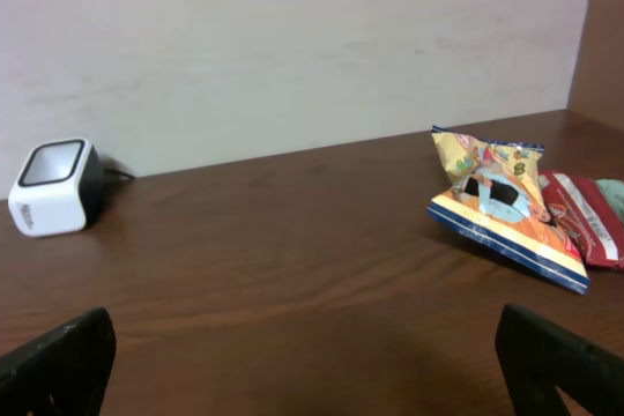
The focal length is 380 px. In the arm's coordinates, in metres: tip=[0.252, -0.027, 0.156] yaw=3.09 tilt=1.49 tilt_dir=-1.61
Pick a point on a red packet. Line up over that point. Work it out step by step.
Red packet: pixel (587, 220)
Where the gripper would land: below the image
Gap right in the image: about 0.247 m
Gap up in the image: about 0.233 m
Image right, in the arm's axes = (cos(yaw), sin(yaw)) = (cos(3.09), sin(3.09)) = (-0.999, 0.052)
Image up, in the arm's axes = (-sin(yaw), cos(yaw)) = (-0.052, -0.999)
Move = gap right * image right + gap up * image up = 0.247 * (-0.999, 0.052) + 0.233 * (-0.052, -0.999) = (-0.259, -0.220) m
Target = tip + move = (0.252, -0.027) + (-0.259, -0.220) = (-0.007, -0.247) m
Distance to move = sqrt((-0.259)^2 + (-0.220)^2) = 0.340 m
Lined up before the move (within 0.02 m)? 0.340 >= 0.02, so no
